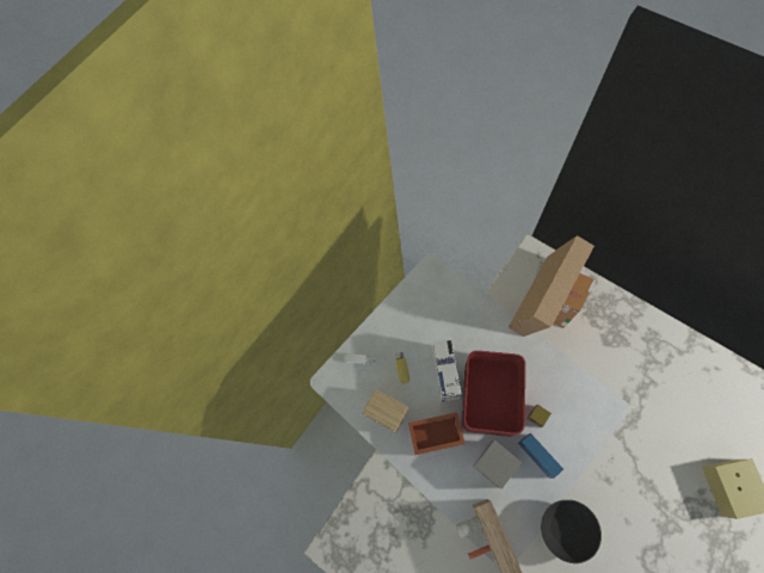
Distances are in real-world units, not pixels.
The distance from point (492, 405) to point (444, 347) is 13.5 centimeters.
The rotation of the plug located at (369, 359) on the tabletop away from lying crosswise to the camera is 8 degrees.
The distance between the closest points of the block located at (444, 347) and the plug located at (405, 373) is 4.8 centimeters.
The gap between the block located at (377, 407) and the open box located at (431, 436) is 1.1 centimeters.
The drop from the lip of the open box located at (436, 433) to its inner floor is 2.7 centimeters.
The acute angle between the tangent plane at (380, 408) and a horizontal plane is 0 degrees.
